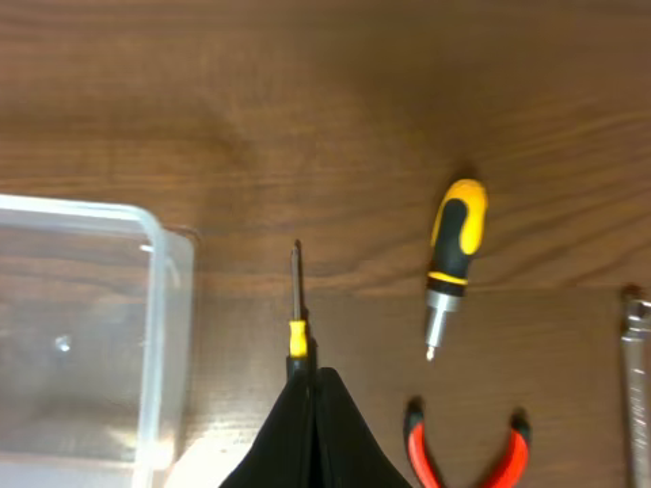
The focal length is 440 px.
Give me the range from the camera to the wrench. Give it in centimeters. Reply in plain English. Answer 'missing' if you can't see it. Measured from the camera, the wrench is 30.5 cm away.
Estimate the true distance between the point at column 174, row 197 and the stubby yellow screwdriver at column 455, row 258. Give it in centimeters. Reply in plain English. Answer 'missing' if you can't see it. The segment joining the point at column 174, row 197 and the stubby yellow screwdriver at column 455, row 258 has a length of 19.5 cm.
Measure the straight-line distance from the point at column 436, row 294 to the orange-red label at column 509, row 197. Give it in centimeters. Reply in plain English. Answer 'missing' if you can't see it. missing
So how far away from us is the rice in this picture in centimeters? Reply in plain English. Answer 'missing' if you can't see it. missing
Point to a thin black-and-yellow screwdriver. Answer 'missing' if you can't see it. column 296, row 319
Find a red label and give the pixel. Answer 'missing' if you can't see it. missing
